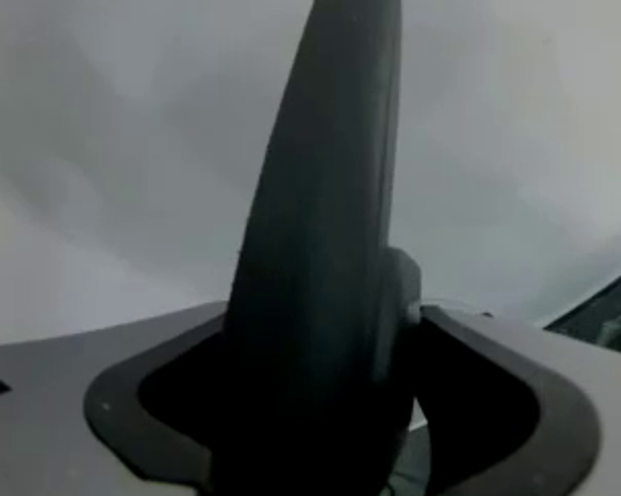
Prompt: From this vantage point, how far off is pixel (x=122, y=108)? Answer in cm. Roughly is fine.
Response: 29 centimeters.

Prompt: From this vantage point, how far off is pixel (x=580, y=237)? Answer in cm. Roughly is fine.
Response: 49 centimeters.

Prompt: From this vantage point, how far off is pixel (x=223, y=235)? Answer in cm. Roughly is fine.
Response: 45 centimeters.

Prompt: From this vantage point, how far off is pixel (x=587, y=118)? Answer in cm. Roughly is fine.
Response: 28 centimeters.

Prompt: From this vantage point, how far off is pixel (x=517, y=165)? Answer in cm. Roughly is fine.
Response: 34 centimeters.

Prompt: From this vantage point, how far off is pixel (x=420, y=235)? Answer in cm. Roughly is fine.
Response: 45 centimeters.

